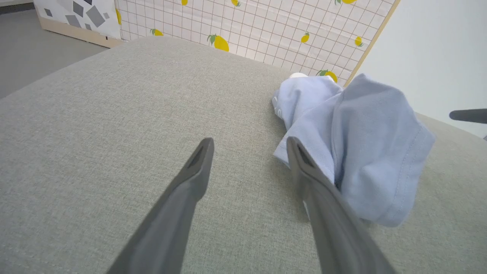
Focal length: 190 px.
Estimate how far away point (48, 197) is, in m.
0.150
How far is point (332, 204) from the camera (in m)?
0.065
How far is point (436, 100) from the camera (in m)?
1.010
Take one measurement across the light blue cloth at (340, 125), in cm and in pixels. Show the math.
Physical size ≈ 17.9 cm
Edges: (282, 83), (417, 181)
Size in pixels = sqrt((417 - 282)^2 + (181 - 83)^2) = 167 px
